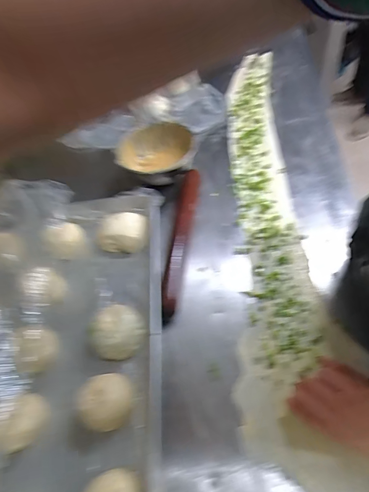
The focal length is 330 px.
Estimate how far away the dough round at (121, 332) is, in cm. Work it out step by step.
Opposite edges: (117, 303), (117, 361)
True size ≈ 8.7 cm
Size in pixels = 361 - 303 = 58 px
Depth = focal length · true size / size in pixels = 330 · 8.7 / 58 = 49.5 cm
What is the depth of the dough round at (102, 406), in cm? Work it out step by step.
Opposite edges: (75, 402), (135, 402)
True size ≈ 8.0 cm
Size in pixels = 135 - 75 = 60 px
Depth = focal length · true size / size in pixels = 330 · 8.0 / 60 = 44.0 cm
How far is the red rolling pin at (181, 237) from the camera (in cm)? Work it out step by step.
Opposite edges: (193, 168), (165, 325)
True size ≈ 29.5 cm
Size in pixels = √((193 - 165)² + (325 - 168)²) = 159 px
Depth = focal length · true size / size in pixels = 330 · 29.5 / 159 = 61.2 cm
